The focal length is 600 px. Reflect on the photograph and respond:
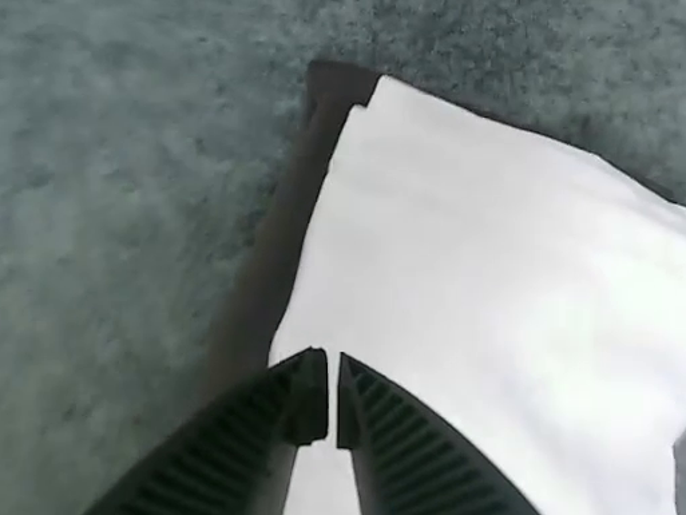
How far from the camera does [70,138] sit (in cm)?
19.4

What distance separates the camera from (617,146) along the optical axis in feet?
0.767

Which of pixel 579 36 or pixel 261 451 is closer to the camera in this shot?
pixel 261 451

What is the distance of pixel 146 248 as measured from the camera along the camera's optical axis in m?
0.202

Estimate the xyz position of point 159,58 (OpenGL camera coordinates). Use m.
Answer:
(-0.058, 0.064, -0.197)

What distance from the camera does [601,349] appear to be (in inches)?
8.57

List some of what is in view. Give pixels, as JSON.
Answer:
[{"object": "folded white shirt", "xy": [503, 335]}]

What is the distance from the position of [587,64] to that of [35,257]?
0.207 meters

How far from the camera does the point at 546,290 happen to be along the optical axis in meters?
0.213

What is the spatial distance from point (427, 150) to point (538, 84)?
0.054 m

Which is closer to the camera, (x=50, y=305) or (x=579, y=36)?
(x=50, y=305)

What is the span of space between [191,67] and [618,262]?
164mm

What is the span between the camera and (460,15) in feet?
0.709

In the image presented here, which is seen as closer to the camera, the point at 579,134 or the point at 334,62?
the point at 334,62

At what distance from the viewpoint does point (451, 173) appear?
0.210 m

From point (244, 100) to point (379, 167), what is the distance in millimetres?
50

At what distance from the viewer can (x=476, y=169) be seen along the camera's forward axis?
0.211m

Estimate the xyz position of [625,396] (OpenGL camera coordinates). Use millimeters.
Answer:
(105, -52, -220)
